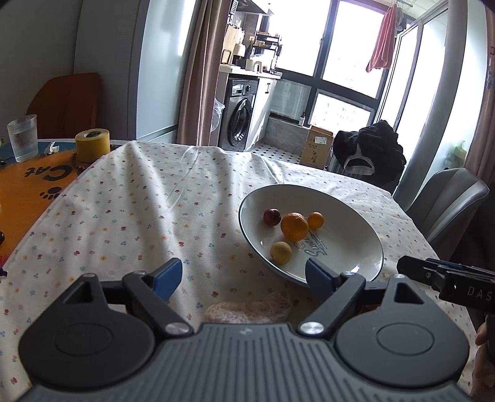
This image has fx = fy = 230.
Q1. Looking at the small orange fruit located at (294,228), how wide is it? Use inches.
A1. around 1.3 inches

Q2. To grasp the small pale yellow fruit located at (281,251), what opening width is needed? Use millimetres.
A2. around 24 millimetres

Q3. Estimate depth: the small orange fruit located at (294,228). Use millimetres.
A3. around 286 millimetres

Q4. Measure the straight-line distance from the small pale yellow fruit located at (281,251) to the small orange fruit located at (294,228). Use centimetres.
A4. around 4.3 centimetres

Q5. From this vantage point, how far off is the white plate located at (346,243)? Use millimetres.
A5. around 317 millimetres

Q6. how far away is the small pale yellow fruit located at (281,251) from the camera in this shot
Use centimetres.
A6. around 25.8 centimetres

